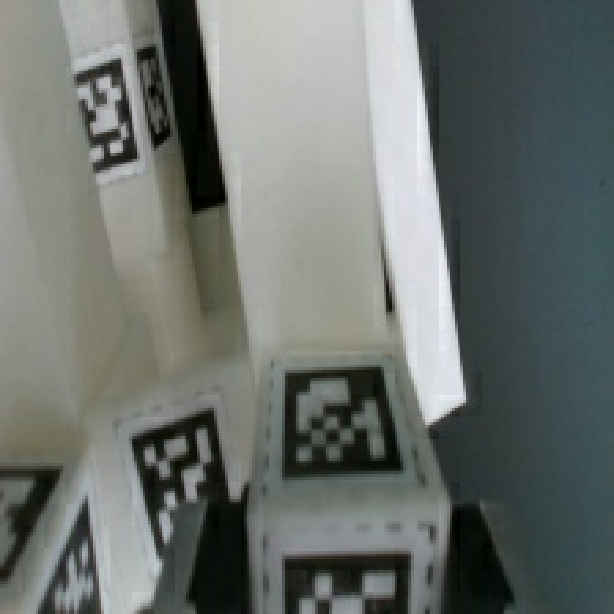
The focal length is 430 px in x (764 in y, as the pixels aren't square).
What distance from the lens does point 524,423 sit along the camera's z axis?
0.213 meters

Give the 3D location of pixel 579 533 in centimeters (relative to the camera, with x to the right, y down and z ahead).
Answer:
(14.0, 6.8, 22.6)

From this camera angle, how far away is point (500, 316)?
20.1 centimetres

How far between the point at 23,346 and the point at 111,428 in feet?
0.076

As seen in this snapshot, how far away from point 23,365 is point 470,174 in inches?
6.56

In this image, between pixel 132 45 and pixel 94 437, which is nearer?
pixel 94 437

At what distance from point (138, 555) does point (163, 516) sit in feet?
0.033

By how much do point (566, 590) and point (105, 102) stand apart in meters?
0.258

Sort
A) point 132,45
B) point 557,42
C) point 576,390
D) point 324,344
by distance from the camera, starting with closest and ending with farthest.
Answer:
point 324,344 < point 132,45 < point 557,42 < point 576,390

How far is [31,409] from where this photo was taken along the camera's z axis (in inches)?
4.28

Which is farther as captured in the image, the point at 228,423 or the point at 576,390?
the point at 576,390

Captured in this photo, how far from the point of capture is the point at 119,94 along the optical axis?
0.512 feet

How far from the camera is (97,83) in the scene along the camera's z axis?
0.507 ft

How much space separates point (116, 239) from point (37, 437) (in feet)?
0.211

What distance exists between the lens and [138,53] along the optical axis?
158 millimetres

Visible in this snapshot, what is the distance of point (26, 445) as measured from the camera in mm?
110

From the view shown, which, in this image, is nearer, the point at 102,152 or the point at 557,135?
the point at 102,152

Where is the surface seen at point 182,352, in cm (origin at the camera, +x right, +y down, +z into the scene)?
(-5.2, 1.1, 17.4)

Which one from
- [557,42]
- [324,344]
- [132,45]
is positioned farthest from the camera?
[557,42]

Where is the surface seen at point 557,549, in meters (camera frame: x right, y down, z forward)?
(0.129, 0.073, 0.227)

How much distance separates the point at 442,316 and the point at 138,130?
12.1 centimetres

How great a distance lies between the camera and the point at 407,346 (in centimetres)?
17.2

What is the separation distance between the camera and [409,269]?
0.165 m
